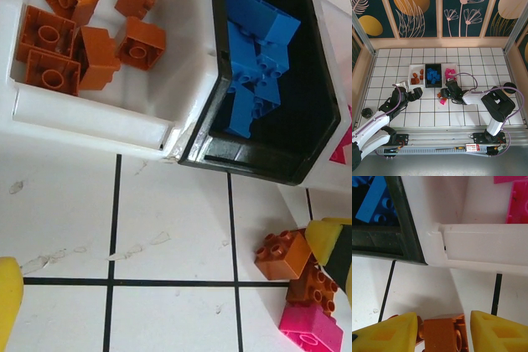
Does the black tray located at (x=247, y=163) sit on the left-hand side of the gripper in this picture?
No.

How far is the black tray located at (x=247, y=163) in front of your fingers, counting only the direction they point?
0.155m.

